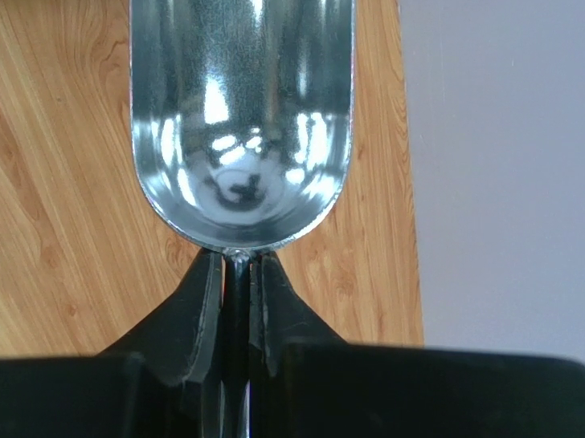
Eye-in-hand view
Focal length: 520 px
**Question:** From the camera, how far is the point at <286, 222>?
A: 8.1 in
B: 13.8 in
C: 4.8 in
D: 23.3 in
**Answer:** C

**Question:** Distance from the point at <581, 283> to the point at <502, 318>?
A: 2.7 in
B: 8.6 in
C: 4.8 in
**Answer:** C

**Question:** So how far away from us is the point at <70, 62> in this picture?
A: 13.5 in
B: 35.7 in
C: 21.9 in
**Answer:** A

